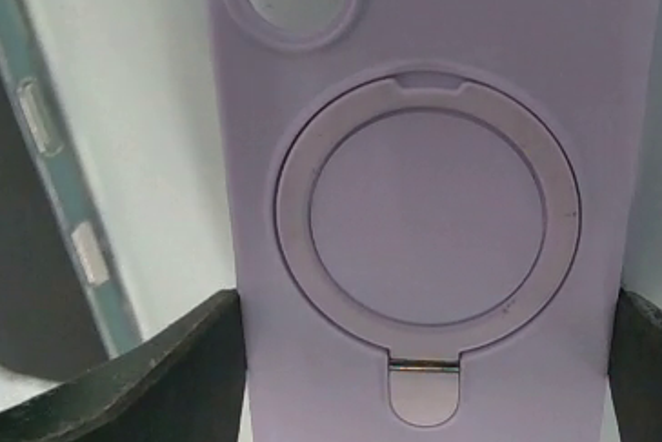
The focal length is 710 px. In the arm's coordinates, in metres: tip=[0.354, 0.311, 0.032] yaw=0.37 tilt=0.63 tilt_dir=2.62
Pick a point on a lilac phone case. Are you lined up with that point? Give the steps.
Lilac phone case: at (439, 150)
Spot straight below the gripper: (431, 307)
Error right in the picture ≈ 0.005 m
Error up in the picture ≈ 0.037 m
Picture right, in the arm's axes = (cos(yaw), sin(yaw)) = (cos(0.37), sin(0.37)) = (0.932, 0.362)
Picture up, in the arm's axes = (-sin(yaw), cos(yaw)) = (-0.362, 0.932)
Move = error right · picture right + error up · picture up = 0.005 · (0.932, 0.362) + 0.037 · (-0.362, 0.932) = (-0.009, 0.036) m
Target = tip + move = (0.354, 0.311) + (-0.009, 0.036) = (0.345, 0.347) m
Length of the move = √((-0.009)² + 0.036²) = 0.037 m
Lined up (within 0.02 m)? 0.037 ≥ 0.02, so no
